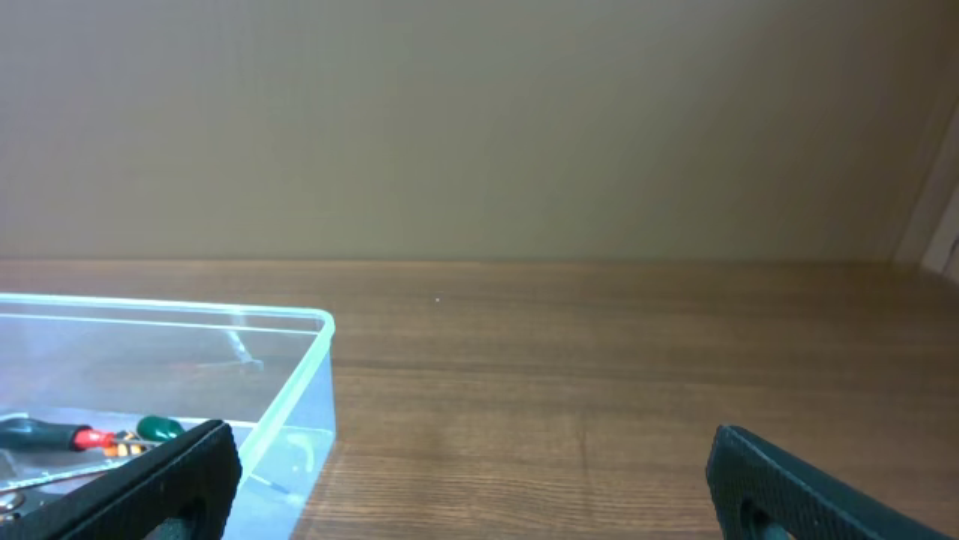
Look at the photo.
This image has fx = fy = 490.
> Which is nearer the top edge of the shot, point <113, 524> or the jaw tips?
the jaw tips
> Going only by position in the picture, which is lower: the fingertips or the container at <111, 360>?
the fingertips
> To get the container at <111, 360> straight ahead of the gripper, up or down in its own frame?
down
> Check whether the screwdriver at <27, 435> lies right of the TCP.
nope
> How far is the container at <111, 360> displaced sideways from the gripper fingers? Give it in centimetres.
left 27.0 centimetres
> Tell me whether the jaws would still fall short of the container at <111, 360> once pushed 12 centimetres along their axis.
yep
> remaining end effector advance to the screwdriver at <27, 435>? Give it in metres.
0.174 metres
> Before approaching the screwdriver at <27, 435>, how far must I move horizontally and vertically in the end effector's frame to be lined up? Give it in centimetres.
left 30.2 centimetres, then down 16.6 centimetres
